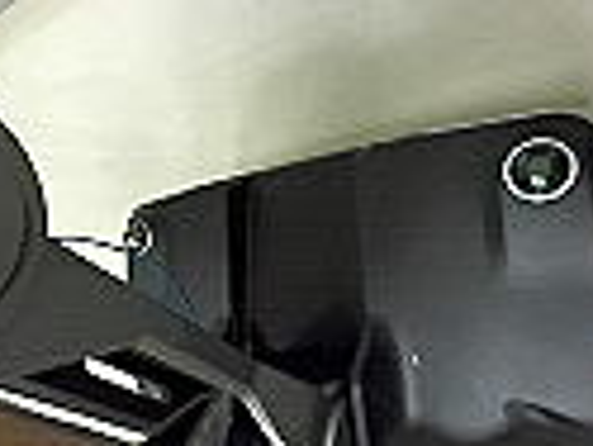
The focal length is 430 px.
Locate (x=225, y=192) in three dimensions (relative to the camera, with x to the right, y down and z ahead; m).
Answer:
(-0.094, -0.041, 0.569)

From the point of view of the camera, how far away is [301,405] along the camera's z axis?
36.6 cm

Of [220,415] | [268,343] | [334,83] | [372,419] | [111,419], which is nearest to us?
[220,415]

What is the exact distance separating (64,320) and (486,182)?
33.8cm

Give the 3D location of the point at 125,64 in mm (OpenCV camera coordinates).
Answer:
(-431, -403, 1082)

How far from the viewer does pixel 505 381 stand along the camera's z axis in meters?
0.371

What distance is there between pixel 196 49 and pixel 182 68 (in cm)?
5.7

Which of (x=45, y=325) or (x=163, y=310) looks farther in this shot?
(x=163, y=310)

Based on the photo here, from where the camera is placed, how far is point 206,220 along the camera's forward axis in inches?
22.85

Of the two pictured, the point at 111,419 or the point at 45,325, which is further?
the point at 111,419

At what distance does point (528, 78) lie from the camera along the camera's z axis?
60.5cm

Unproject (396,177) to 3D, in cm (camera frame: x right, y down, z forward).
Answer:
(9.8, -4.5, 42.1)

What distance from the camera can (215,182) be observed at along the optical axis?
58.8 centimetres

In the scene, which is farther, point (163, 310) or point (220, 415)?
point (163, 310)

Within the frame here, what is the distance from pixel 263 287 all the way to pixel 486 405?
0.292m

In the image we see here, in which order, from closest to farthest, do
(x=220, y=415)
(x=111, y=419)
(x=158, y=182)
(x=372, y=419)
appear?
(x=220, y=415), (x=111, y=419), (x=372, y=419), (x=158, y=182)

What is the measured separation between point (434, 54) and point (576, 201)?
1.362ft

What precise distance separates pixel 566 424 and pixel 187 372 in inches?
9.57

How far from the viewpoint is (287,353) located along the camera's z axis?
531 mm

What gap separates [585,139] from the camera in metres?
0.337

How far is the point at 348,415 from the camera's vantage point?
393mm

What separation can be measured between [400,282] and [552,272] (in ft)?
0.420

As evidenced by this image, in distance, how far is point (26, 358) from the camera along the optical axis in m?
0.209
